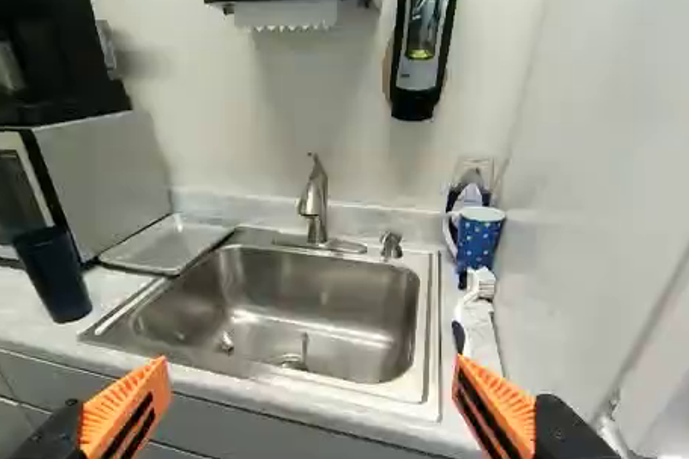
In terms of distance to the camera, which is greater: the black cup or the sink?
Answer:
The sink
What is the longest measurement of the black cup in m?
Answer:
0.172 m
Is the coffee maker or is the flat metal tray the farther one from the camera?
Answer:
The flat metal tray
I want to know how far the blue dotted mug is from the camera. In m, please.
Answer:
0.719 m
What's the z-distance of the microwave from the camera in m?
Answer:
0.692 m
